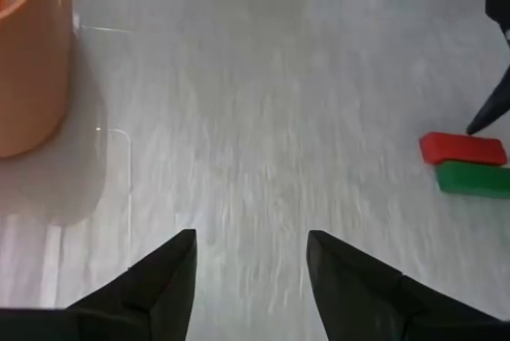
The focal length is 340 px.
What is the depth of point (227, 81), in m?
0.28
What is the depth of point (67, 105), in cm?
23.9
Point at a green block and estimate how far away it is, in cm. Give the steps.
Location: (473, 179)
Edge pixels: (478, 195), (482, 165)
Size in the image = sqrt((482 - 478)^2 + (195 - 165)^2) = 30 px
Actual size ≈ 2.6 cm
Distance from the camera = focal length * actual size / size in the image = 340 * 2.6 / 30 = 29.5 cm
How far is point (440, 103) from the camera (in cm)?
32.4
